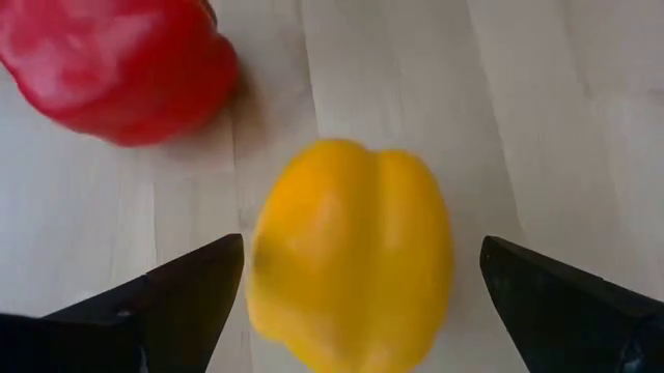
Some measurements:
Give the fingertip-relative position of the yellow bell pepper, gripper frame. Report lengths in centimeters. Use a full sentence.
Relative to the jaws and in their own frame, the yellow bell pepper is 0.5 centimeters to the left, 0.5 centimeters down and 1.0 centimeters back.

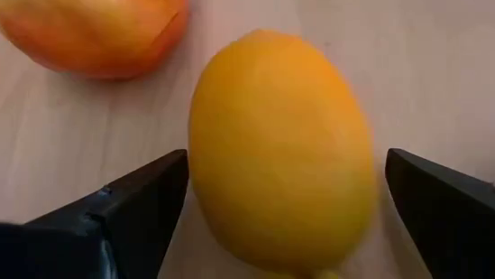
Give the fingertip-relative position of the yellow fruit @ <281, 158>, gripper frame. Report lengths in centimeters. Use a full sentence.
Relative to the jaws and in their own frame, the yellow fruit @ <281, 158> is 0.4 centimeters to the left, 2.0 centimeters up and 3.0 centimeters back.

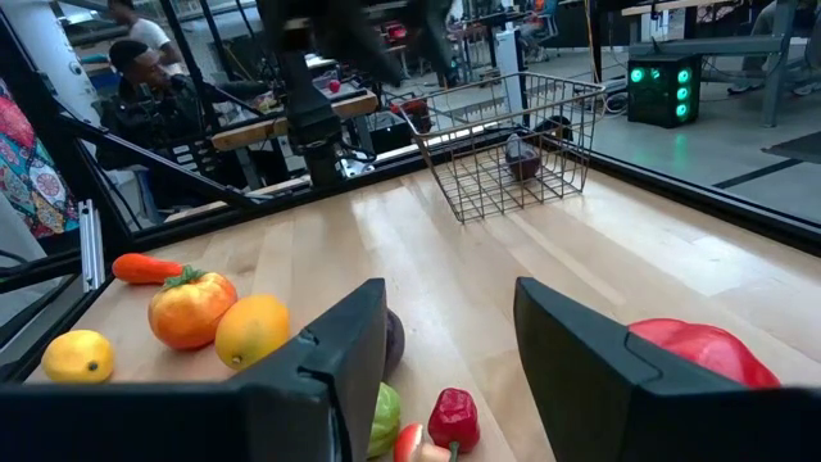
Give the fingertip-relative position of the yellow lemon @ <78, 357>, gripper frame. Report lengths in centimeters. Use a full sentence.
Relative to the jaws and in their own frame, the yellow lemon @ <78, 357> is 31.4 centimeters to the left, 18.5 centimeters down and 21.6 centimeters forward.

